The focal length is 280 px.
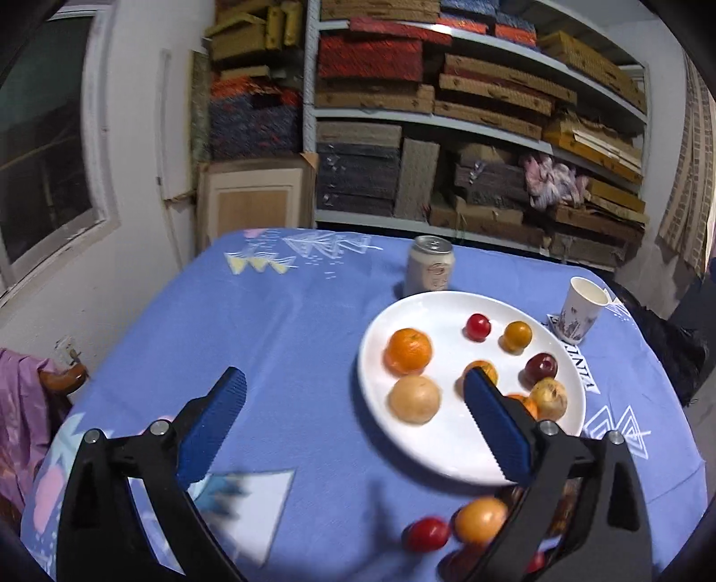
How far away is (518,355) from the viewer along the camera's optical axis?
294mm

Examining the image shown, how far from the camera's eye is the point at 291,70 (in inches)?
52.37

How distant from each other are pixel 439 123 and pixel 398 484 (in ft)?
4.160

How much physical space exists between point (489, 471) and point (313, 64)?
1.434 m

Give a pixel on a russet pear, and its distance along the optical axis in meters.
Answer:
(549, 396), 0.201 meters

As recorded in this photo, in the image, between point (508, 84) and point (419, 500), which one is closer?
point (419, 500)

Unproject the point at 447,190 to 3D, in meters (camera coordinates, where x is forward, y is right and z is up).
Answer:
(1.259, 0.473, 0.523)

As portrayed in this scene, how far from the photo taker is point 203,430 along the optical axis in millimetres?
71

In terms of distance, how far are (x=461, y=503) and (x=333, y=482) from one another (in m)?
0.107

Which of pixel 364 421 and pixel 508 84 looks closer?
pixel 364 421

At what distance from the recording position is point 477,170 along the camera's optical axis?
109.5 centimetres

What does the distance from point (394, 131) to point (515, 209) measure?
27.11 inches

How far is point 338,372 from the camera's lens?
0.282 metres

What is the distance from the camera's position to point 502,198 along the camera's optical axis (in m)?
1.123

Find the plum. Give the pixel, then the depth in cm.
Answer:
(542, 367), 23.5 cm

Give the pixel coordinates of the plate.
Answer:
(448, 461)

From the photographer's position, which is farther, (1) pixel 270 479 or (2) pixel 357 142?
(2) pixel 357 142

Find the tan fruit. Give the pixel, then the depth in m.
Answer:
[414,399], 0.217 m

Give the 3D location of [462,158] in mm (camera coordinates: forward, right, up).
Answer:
(1088, 504, 629)

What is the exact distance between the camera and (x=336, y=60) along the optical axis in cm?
83.6

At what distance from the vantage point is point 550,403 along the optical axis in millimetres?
198
